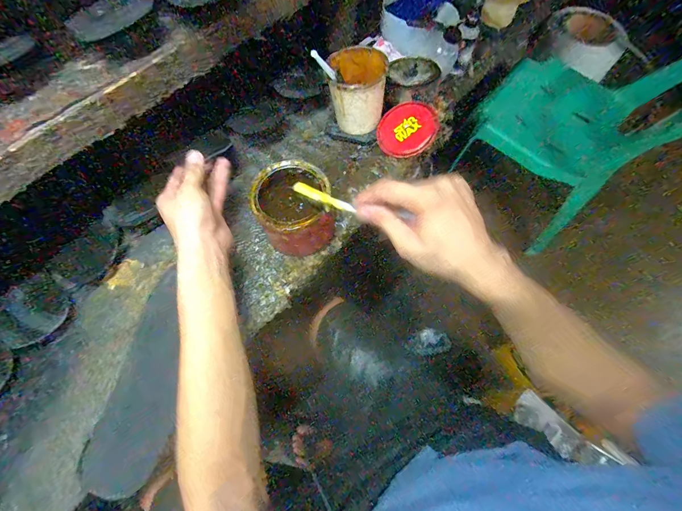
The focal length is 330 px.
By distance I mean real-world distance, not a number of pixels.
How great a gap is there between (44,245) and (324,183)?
1.251 ft

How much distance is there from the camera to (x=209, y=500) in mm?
278

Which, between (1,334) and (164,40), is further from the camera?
(164,40)

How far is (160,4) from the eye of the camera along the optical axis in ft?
1.519

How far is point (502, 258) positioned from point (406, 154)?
28.5 cm

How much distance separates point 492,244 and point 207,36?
50.5 centimetres

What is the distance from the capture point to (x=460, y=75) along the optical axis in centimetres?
68.8

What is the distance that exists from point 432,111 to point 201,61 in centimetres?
36.8

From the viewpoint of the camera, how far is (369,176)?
0.545 m

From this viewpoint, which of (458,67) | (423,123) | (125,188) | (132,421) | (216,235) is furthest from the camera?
(458,67)

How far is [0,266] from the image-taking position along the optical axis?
1.377 feet

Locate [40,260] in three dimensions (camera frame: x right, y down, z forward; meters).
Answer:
(-0.398, 0.007, 0.442)

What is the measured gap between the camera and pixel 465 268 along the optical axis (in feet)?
1.005

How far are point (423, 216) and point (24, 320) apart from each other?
1.692ft

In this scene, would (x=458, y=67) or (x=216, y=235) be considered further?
(x=458, y=67)

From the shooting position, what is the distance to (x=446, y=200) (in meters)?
0.292

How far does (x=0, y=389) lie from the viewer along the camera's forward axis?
1.369 feet

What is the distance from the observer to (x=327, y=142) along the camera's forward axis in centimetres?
58.0

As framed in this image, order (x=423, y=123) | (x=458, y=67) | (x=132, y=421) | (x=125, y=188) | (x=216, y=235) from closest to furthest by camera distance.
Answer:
1. (x=216, y=235)
2. (x=132, y=421)
3. (x=125, y=188)
4. (x=423, y=123)
5. (x=458, y=67)

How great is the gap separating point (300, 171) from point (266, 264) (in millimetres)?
144

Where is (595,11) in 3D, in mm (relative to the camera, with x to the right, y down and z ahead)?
(337, -322, 441)

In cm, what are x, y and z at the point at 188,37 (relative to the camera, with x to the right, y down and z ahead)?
(-22.4, -32.1, 49.2)
